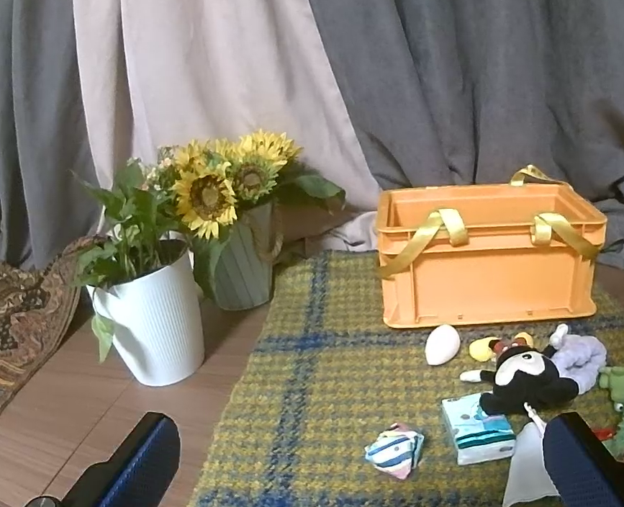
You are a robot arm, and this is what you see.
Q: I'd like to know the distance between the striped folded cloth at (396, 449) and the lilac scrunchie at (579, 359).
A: Approximately 8.3 in
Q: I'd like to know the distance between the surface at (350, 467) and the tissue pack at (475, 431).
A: Approximately 4.6 in
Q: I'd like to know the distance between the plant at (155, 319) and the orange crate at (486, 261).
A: Approximately 15.8 in
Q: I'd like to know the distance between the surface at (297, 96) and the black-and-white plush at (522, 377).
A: Approximately 22.6 in
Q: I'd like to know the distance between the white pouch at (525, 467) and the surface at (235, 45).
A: Approximately 28.8 in
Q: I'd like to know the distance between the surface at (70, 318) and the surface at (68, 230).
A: Approximately 10.4 in
